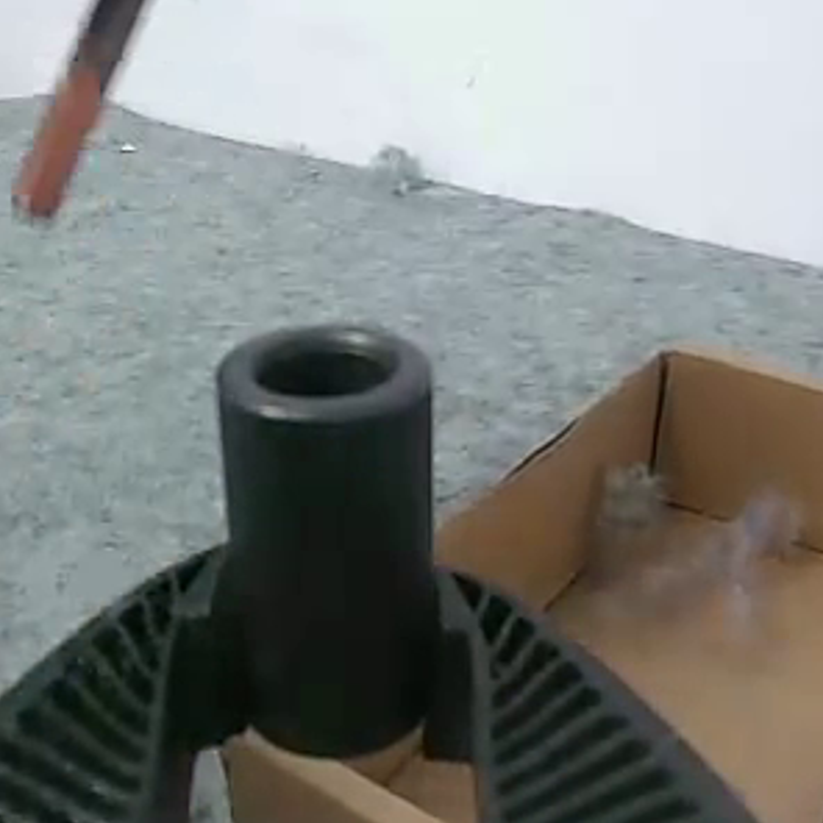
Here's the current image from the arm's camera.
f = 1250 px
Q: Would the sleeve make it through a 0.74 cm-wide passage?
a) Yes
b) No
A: b
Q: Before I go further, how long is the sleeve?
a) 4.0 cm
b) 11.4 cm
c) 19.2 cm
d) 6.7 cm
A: a
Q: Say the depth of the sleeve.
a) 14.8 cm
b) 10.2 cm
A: b
